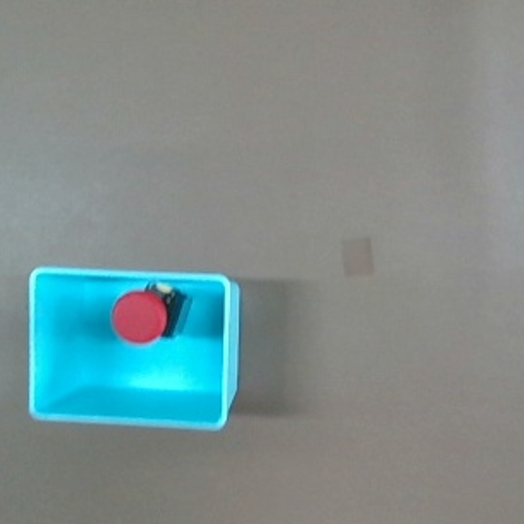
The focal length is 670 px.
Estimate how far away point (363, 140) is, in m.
0.520
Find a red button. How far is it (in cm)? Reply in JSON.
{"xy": [141, 315], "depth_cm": 45.7}
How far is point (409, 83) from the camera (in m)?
0.515
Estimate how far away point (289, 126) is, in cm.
52.2
